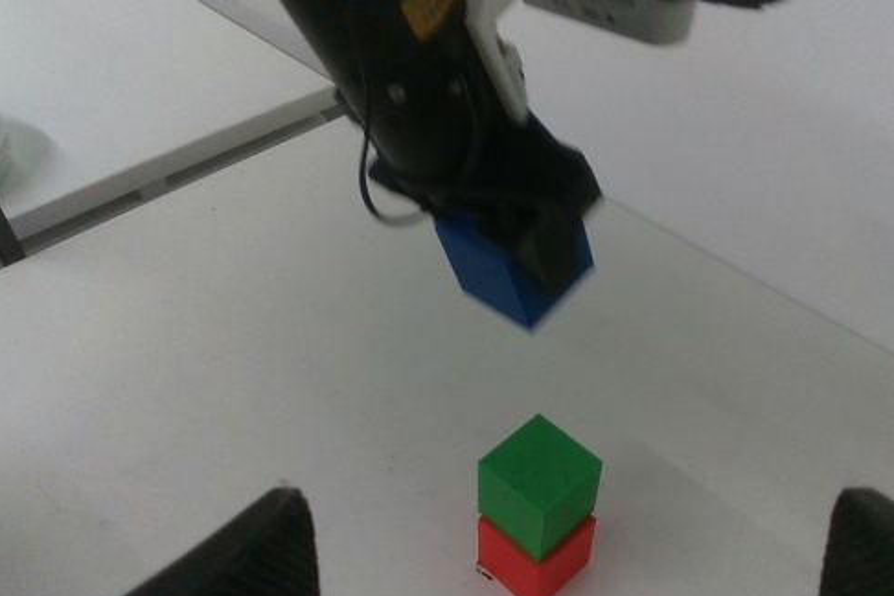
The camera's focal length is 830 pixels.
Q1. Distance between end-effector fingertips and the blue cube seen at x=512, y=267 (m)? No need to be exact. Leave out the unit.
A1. 0.24

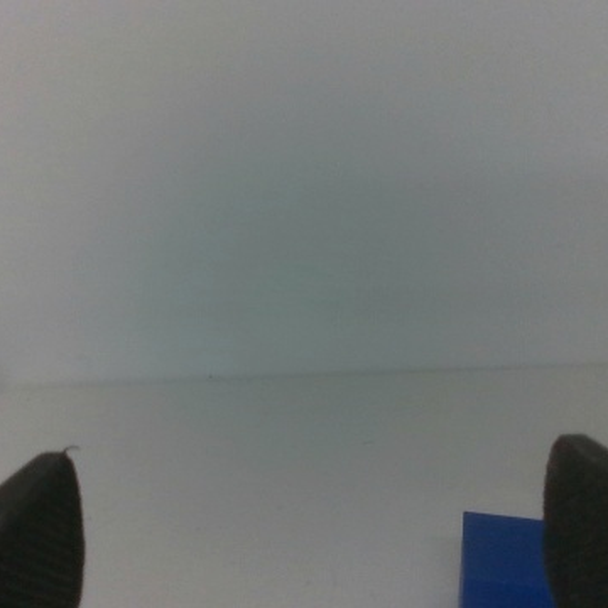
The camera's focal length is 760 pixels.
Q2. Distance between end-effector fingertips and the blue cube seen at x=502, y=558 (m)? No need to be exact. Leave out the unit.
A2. 0.27

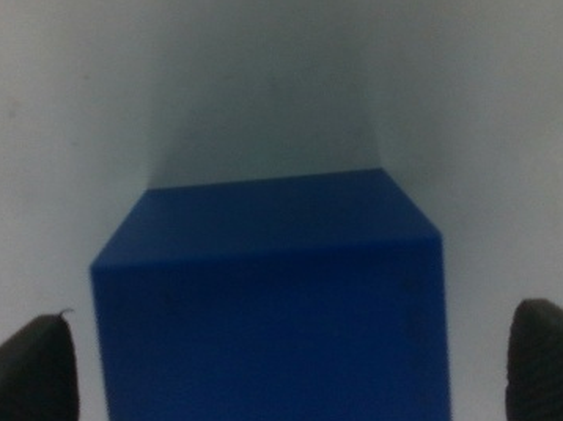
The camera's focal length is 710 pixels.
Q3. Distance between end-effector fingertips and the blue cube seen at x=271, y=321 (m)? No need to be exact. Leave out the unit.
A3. 0.02

